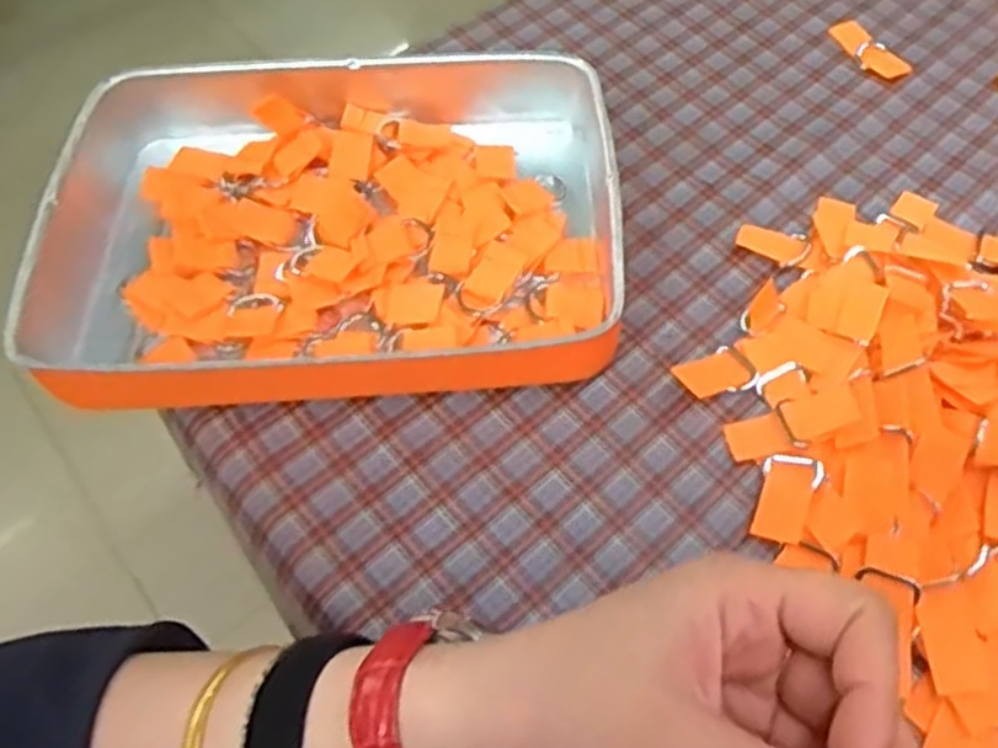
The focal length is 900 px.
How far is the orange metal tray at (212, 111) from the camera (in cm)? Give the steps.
Endpoints: (22, 253), (622, 222)
Physical size ≈ 30.8 cm
Apparent size = √((622 − 22)² + (253 − 222)²) = 601 px
Depth = focal length × physical size ÷ apparent size = 900 × 30.8 ÷ 601 = 46.1 cm
